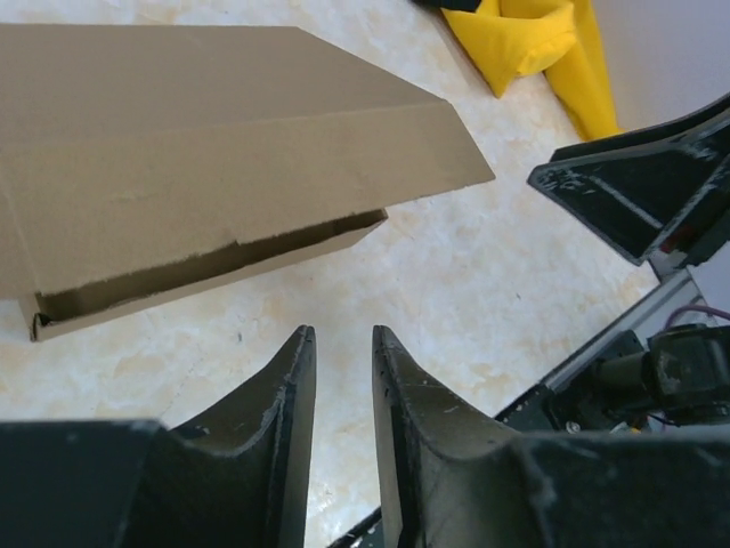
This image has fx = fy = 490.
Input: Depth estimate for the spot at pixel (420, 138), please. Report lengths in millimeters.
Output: Approx. 293 millimeters
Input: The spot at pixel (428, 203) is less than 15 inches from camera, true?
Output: No
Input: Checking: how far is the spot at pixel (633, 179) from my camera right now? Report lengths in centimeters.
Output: Approx. 26.6 centimeters
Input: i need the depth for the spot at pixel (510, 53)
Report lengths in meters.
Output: Approx. 0.587 meters
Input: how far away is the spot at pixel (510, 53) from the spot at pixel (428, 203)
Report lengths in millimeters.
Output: Approx. 225 millimeters
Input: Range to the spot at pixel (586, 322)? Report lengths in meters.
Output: Approx. 0.592 meters
